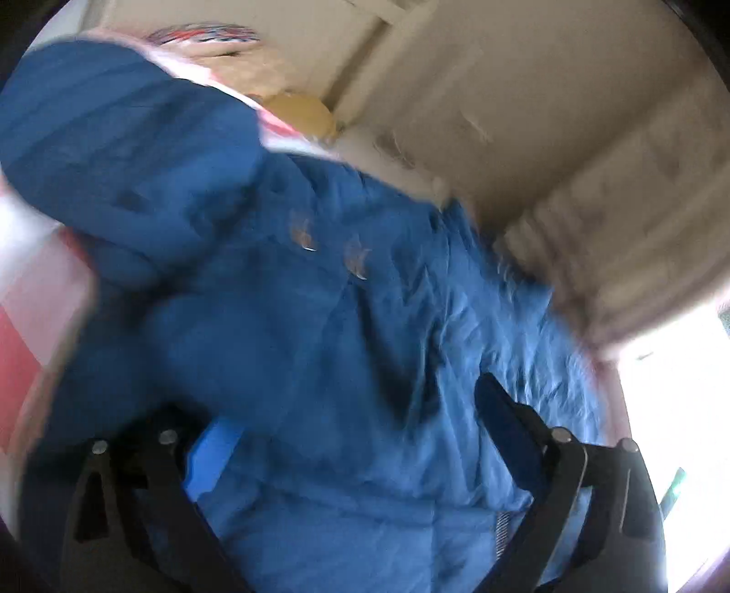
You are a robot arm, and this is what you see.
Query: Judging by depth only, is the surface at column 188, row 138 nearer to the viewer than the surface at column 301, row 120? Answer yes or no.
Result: yes
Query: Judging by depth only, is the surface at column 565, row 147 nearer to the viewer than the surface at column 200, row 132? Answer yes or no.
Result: no
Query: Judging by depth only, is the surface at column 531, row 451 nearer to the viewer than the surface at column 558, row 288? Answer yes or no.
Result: yes
